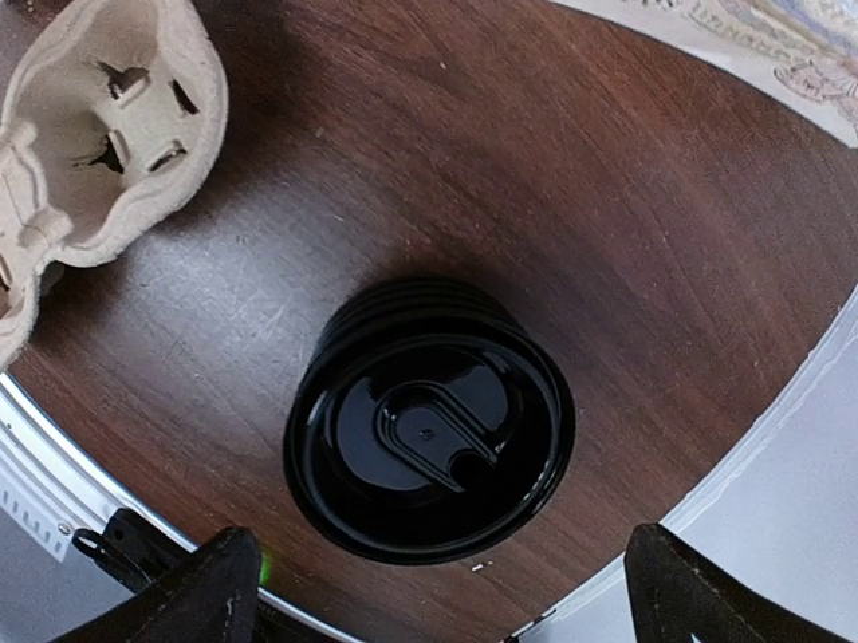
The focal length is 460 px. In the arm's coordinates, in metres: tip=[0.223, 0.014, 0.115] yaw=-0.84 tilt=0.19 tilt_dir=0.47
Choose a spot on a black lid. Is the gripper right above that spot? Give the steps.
Black lid: at (431, 432)
Where the gripper would land: (433, 445)
Gap right in the image ≈ 0.000 m
Gap up in the image ≈ 0.006 m
Image right, in the arm's axes = (cos(yaw), sin(yaw)) = (cos(-0.84), sin(-0.84)) = (0.667, -0.745)
Image up, in the arm's axes = (-sin(yaw), cos(yaw)) = (0.745, 0.667)
Move = gap right × image right + gap up × image up = 0.000 × (0.667, -0.745) + 0.006 × (0.745, 0.667) = (0.004, 0.004) m
Goal = tip + move = (0.223, 0.014) + (0.004, 0.004) = (0.227, 0.018) m
Length of the move = √(0.004² + 0.004²) = 0.006 m
Lined up (within 0.02 m)? 0.006 < 0.02, so yes
